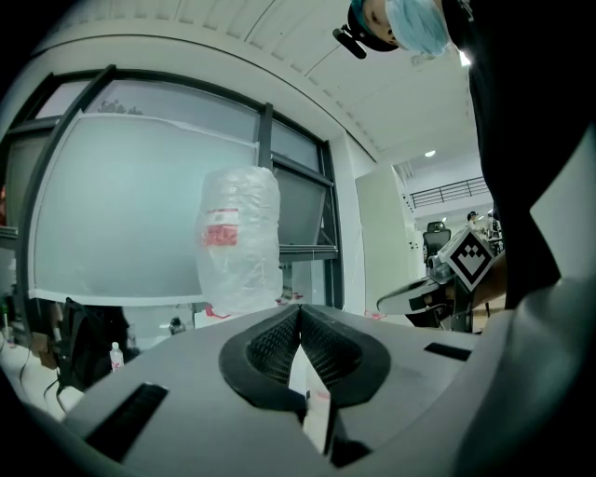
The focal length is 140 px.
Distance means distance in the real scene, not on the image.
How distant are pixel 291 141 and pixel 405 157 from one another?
224.4 centimetres

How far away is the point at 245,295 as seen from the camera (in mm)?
330

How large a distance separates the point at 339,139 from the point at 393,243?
5.221ft

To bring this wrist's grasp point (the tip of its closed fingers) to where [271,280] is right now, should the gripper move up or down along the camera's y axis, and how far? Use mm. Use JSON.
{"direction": "down", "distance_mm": 70}

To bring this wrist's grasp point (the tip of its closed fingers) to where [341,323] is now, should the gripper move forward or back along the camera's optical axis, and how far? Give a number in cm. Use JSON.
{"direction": "back", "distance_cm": 3.2}

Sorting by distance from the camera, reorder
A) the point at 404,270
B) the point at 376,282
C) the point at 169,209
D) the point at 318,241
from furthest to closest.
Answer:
the point at 318,241 > the point at 376,282 > the point at 404,270 > the point at 169,209

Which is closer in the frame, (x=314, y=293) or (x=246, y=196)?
(x=246, y=196)

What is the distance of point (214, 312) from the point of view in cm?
36.7

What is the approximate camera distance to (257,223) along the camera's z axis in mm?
396

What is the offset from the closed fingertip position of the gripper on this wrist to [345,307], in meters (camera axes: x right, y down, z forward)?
(0.530, 0.753, 1.360)

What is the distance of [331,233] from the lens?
164.2cm

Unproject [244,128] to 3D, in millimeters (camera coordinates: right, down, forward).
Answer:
(-515, -1056, 1095)

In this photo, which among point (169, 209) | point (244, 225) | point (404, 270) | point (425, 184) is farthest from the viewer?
point (425, 184)

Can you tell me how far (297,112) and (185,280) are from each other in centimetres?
204.1

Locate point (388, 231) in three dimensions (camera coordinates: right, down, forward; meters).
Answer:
(0.861, -0.061, 1.198)

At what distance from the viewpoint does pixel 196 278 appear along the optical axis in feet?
2.52

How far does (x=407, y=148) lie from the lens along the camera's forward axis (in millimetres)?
2038

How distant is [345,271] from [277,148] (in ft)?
5.16

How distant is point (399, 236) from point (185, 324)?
6.153 ft

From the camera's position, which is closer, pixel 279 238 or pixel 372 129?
pixel 279 238

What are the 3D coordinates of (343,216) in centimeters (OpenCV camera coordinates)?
(53.6, -25.4, 161.3)

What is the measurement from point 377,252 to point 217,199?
138.7 centimetres

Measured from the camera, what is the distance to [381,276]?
1.21 meters

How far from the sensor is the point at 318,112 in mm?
1378

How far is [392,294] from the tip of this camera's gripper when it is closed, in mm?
191

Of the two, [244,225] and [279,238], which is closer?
[244,225]

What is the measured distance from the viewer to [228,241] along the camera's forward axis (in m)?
0.34
